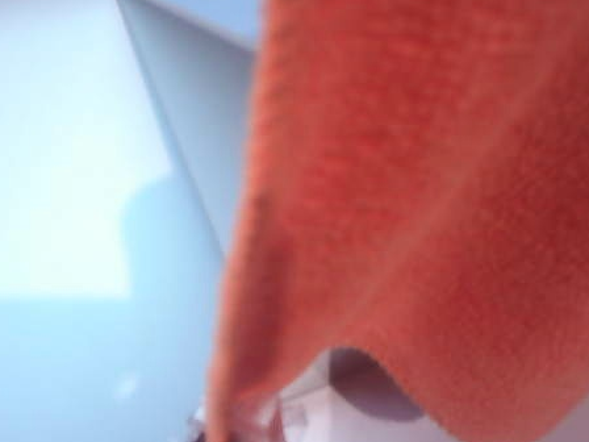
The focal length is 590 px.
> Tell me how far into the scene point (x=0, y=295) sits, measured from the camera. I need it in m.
0.223 metres
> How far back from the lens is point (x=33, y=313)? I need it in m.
0.222 metres
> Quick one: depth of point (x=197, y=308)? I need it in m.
0.235 metres
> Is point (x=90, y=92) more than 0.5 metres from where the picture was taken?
no
